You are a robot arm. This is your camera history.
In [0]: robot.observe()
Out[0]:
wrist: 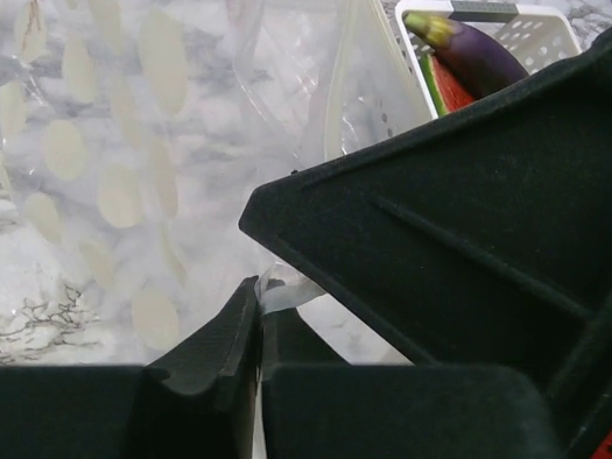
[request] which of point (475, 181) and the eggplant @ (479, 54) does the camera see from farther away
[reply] the eggplant @ (479, 54)
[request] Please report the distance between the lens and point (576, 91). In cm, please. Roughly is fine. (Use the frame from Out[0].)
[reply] 8 centimeters
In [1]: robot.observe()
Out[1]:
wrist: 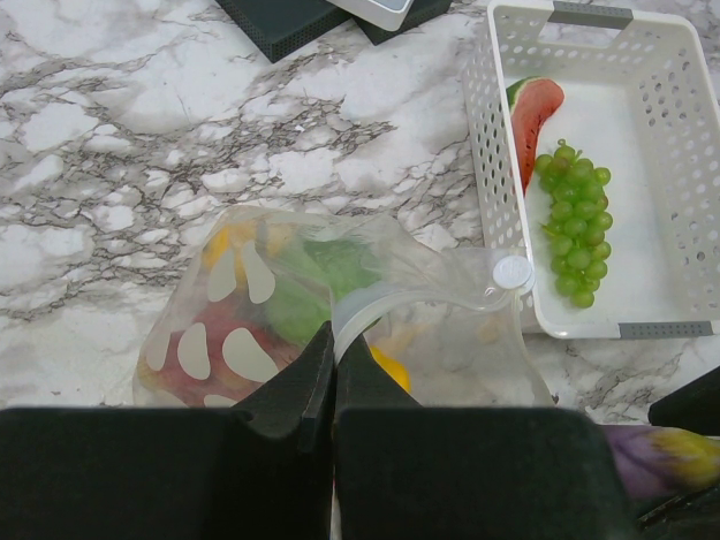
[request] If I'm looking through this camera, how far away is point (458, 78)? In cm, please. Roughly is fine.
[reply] 46 centimeters
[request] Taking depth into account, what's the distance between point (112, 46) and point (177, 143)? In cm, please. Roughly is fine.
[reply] 11 centimeters
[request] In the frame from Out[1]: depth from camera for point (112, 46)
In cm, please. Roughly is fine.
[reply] 40 centimeters
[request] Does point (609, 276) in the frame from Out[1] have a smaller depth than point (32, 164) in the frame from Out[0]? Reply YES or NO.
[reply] NO
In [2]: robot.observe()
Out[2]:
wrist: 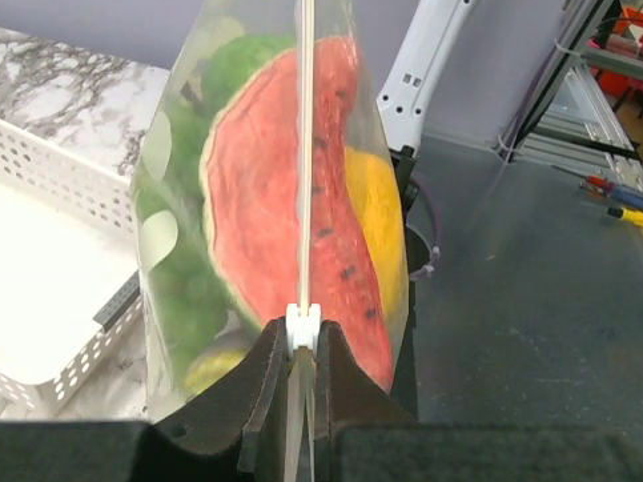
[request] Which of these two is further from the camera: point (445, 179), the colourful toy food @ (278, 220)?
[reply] point (445, 179)
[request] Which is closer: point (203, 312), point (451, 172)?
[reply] point (203, 312)
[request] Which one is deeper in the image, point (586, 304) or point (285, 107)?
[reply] point (586, 304)
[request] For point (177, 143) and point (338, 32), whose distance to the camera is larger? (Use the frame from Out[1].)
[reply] point (338, 32)
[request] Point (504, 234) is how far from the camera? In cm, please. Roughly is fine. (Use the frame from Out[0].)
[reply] 9 centimeters
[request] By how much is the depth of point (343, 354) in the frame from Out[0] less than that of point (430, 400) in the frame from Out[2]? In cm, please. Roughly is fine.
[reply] 16 centimeters
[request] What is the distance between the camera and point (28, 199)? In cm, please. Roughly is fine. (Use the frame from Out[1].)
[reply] 36 centimeters
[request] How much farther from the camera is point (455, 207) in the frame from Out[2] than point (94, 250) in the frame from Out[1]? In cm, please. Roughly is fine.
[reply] 37 centimeters
